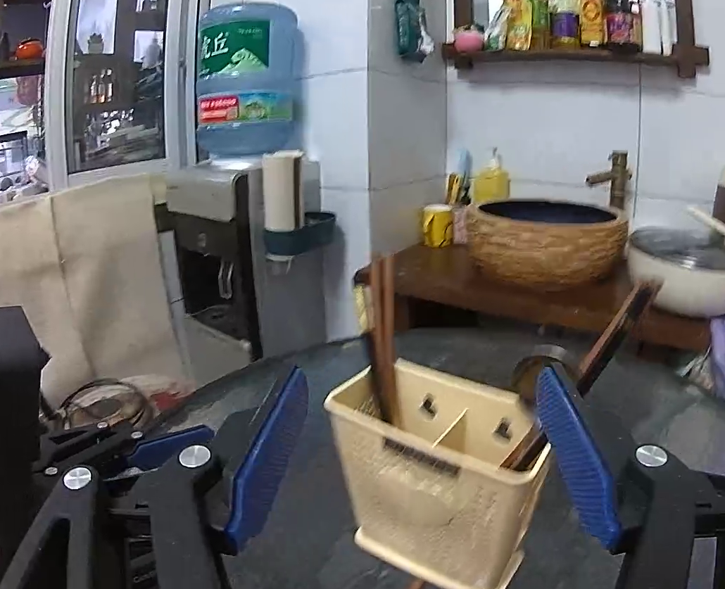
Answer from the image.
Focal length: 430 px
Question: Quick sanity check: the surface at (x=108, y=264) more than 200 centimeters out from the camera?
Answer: No.

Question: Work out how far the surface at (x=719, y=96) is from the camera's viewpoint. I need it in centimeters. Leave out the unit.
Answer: 74.7

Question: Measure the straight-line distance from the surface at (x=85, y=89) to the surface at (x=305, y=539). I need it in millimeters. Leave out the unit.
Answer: 1152

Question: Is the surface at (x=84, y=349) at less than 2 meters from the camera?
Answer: Yes.

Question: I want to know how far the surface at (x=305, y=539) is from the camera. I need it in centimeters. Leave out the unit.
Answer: 34.1

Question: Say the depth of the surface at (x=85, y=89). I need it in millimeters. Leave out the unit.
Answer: 886

